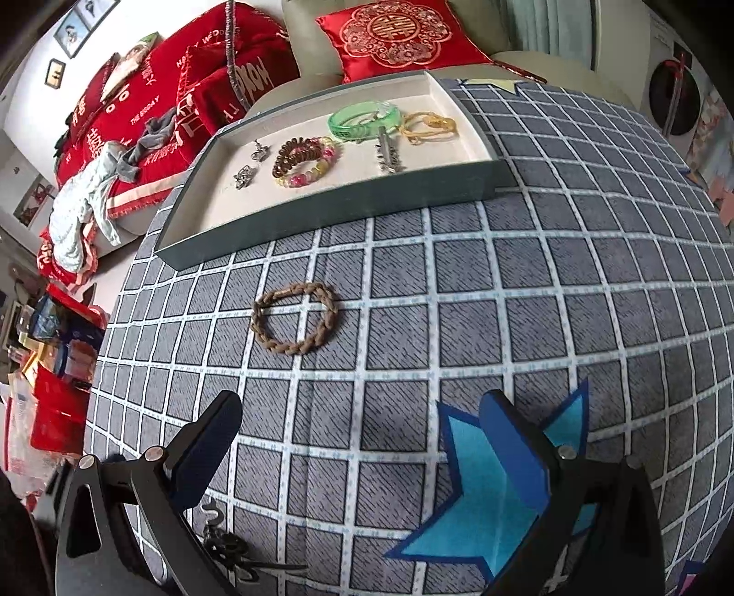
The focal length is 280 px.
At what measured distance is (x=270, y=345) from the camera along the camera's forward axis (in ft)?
0.55

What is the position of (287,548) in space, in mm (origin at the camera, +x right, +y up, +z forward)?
(-41, -134, 116)

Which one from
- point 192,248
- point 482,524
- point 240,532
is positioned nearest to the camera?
point 482,524

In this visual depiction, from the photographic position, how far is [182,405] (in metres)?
0.17

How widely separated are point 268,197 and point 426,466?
243 millimetres

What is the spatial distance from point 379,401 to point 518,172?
201 millimetres

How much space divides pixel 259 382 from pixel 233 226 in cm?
11.5

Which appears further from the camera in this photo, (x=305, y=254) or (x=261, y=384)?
(x=305, y=254)

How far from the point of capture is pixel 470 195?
171mm

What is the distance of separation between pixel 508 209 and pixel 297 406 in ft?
0.62

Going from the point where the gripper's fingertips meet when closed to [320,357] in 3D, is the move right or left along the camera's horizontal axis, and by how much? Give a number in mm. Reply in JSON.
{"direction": "left", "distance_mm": 23}

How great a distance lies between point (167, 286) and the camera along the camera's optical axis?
235 millimetres

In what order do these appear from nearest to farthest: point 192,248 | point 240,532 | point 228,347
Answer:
1. point 240,532
2. point 228,347
3. point 192,248

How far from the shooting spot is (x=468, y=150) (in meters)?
0.20

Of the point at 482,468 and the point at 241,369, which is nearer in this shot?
the point at 482,468

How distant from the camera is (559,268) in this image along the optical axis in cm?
14.1

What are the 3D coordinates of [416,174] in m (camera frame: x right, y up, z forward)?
(0.035, 0.085, 0.156)

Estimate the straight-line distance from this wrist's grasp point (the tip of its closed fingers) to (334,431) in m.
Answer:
0.03

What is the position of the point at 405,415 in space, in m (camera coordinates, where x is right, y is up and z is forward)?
(0.023, -0.052, 0.135)

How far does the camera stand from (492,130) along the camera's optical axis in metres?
0.21

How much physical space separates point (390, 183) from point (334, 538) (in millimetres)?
210

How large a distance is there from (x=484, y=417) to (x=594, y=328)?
9.5 cm

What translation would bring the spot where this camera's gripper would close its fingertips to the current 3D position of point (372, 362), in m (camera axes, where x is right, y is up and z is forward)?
(0.006, 0.010, 0.022)

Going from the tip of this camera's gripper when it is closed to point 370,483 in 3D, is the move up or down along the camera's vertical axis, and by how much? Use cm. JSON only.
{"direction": "down", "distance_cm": 5.0}

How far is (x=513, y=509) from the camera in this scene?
99mm

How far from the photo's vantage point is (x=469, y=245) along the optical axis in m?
0.16
